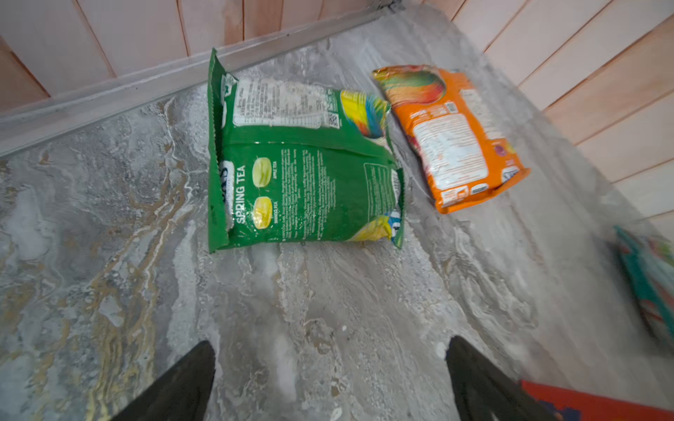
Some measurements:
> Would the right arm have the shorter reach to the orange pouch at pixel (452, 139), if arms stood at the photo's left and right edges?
yes
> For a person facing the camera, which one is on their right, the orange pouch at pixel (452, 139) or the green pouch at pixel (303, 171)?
the green pouch
